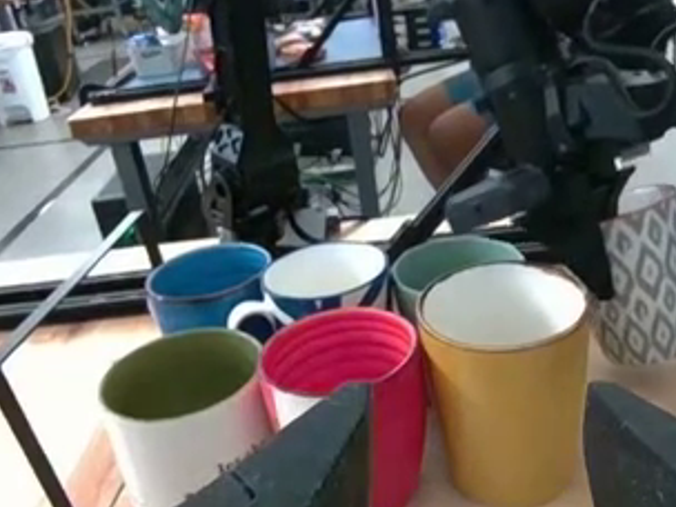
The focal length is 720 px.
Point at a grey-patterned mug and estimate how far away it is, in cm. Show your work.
Position in the image: (648, 330)
Edge pixels: (647, 187), (647, 363)
Apparent span = 363 - 187 = 176 px
True span ≈ 11.7 cm
Depth = focal length · true span / apparent span = 720 · 11.7 / 176 = 47.9 cm
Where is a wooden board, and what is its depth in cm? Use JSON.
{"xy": [336, 94], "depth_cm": 170.8}
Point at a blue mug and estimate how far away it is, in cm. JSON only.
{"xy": [179, 303], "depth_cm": 46.8}
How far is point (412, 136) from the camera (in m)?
2.392
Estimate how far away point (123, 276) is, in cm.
82.1
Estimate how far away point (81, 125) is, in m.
1.711
